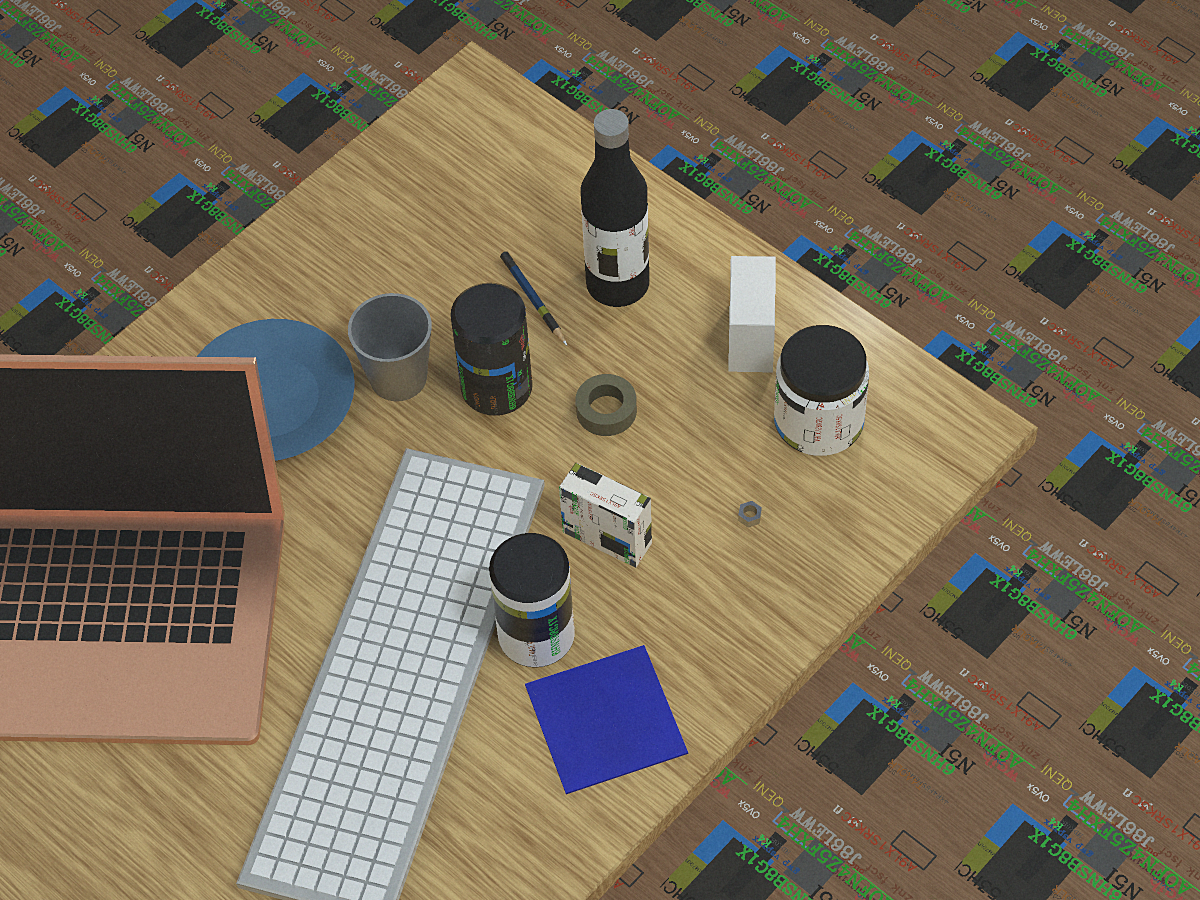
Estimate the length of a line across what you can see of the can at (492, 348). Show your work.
Actual span ≈ 6.4 cm
Endpoints: (456, 352), (528, 345)
Span in the image = √((528 - 456)² + (352 - 345)²) = 72 px
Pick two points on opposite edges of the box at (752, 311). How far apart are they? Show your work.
Actual span ≈ 10.6 cm
Endpoints: (751, 371), (753, 256)
Span in the image = √((753 - 751)² + (371 - 256)²) = 115 px
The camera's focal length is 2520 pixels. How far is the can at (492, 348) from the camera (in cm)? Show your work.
Distance from the camera = focal length × actual span / span in the image = 2520 × 6.4 / 72 = 224.0 cm
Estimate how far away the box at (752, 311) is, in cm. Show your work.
Distance from the camera = focal length × actual span / span in the image = 2520 × 10.6 / 115 = 232.3 cm
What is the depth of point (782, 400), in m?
2.22
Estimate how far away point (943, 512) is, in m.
2.23
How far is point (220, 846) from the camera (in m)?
2.08
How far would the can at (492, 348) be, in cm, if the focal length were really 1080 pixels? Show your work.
Distance from the camera = focal length × actual span / span in the image = 1080 × 6.4 / 72 = 96.0 cm
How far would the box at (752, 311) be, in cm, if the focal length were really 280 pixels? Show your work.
Distance from the camera = focal length × actual span / span in the image = 280 × 10.6 / 115 = 25.8 cm
